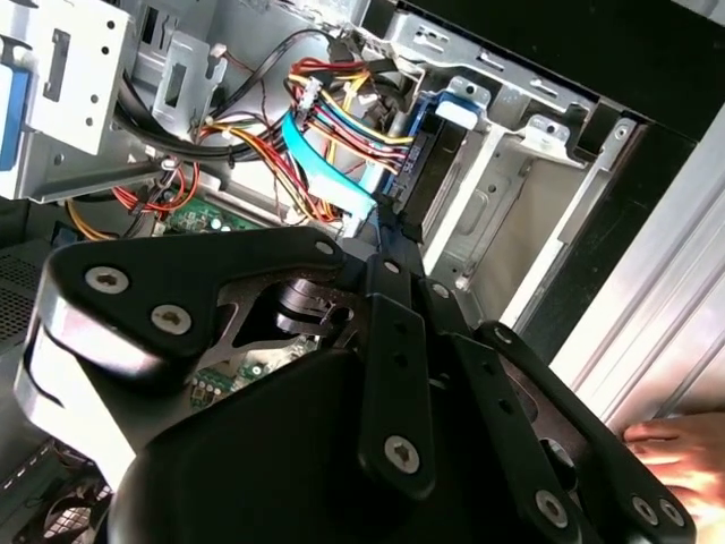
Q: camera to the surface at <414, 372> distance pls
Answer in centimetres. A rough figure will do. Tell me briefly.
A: The estimated depth of the surface at <414, 372> from the camera is 8 centimetres.
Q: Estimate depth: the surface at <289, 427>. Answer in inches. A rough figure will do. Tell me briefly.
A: Relative to the camera, the surface at <289, 427> sits at a depth of 3 inches.
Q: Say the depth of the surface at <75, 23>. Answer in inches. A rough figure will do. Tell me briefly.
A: Measured from the camera, the surface at <75, 23> is 7 inches away.
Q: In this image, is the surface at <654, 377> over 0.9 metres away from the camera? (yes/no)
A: No
